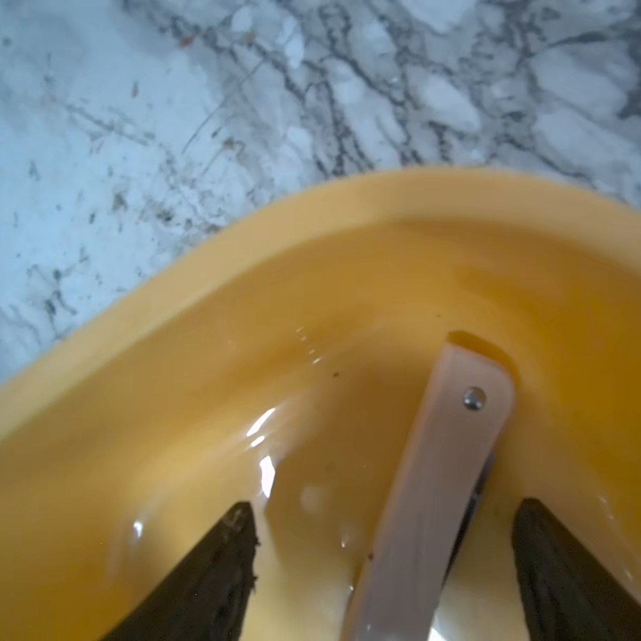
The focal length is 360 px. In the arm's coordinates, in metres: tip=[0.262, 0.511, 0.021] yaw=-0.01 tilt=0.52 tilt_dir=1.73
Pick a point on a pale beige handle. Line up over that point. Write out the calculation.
Pale beige handle: at (456, 430)
Going straight down, the gripper lands at: (379, 511)
Gap right in the picture ≈ 0.022 m
Gap up in the picture ≈ 0.022 m
Picture right, in the arm's axes = (cos(yaw), sin(yaw)) = (cos(-0.01), sin(-0.01)) = (1.000, -0.010)
Picture up, in the arm's axes = (-sin(yaw), cos(yaw)) = (0.010, 1.000)
Move = gap right × picture right + gap up × picture up = 0.022 × (1.000, -0.010) + 0.022 × (0.010, 1.000) = (0.022, 0.022) m
New position = tip + move = (0.262, 0.511) + (0.022, 0.022) = (0.284, 0.533) m
Distance to move = √(0.022² + 0.022²) = 0.031 m
Lined up before the move (within 0.02 m)? 0.031 ≥ 0.02, so no
